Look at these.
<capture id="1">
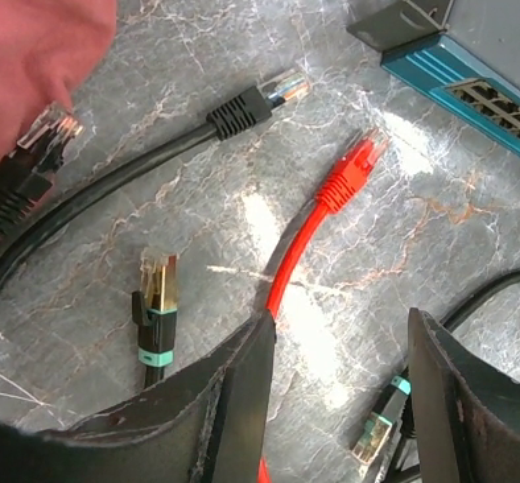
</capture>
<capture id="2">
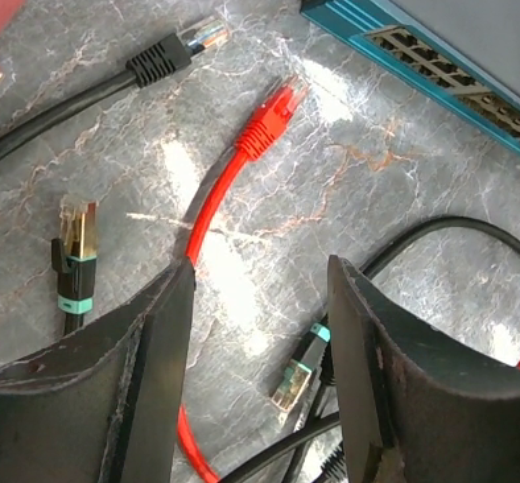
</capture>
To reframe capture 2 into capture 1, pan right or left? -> Left.
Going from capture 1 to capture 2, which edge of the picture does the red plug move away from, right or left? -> Right.
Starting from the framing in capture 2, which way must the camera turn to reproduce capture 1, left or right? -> Left.
